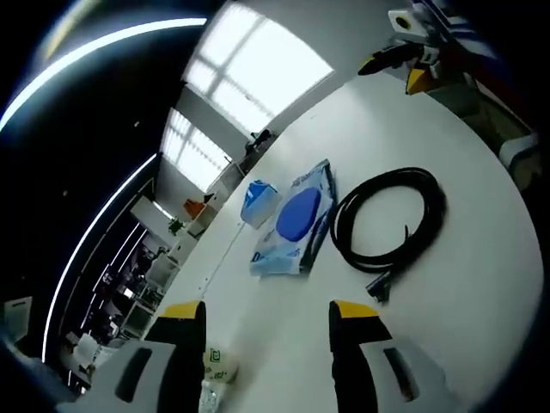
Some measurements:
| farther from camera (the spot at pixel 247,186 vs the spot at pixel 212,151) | The spot at pixel 212,151. |
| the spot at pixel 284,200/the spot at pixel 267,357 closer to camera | The spot at pixel 267,357. |
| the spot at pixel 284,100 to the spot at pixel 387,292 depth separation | 1.947 m. |
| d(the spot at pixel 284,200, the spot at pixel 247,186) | 0.677 m. |
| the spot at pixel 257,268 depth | 0.266 m. |
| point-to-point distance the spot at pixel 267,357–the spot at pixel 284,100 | 2.585 m. |
